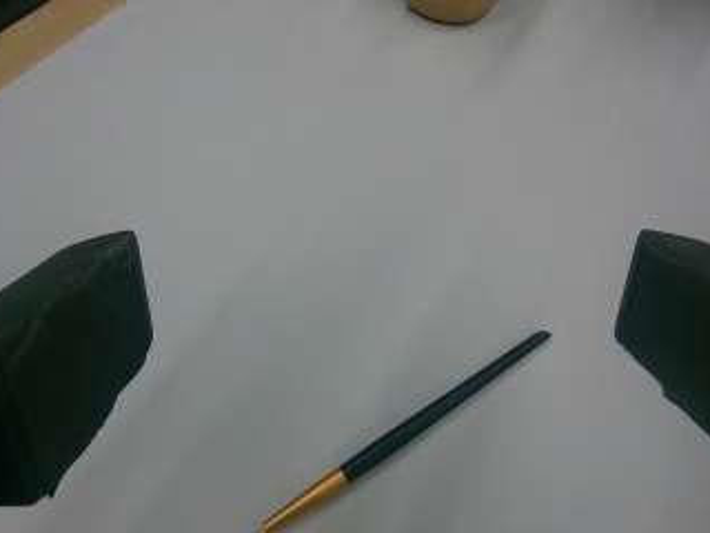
the point at (577, 363) observed depth: 211 mm
the pen at (411, 431) distance from viewpoint: 194 mm
range offset the point at (549, 269) behind the point at (422, 460): 45 mm
depth at the point at (207, 41): 346 mm
range to the point at (693, 249): 76 mm
